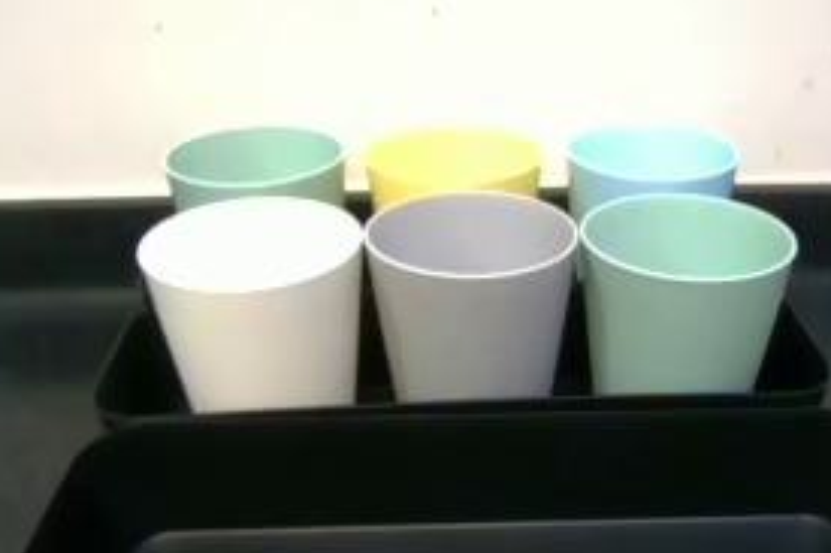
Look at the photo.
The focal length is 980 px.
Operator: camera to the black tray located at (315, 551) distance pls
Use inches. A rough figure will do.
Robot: roughly 13 in
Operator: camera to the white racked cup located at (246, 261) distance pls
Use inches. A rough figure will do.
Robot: roughly 14 in
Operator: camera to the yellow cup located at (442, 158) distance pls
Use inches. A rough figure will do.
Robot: roughly 17 in
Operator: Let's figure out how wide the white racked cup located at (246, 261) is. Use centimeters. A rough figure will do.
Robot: roughly 7 cm
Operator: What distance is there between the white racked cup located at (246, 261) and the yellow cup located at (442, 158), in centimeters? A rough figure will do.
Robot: roughly 11 cm
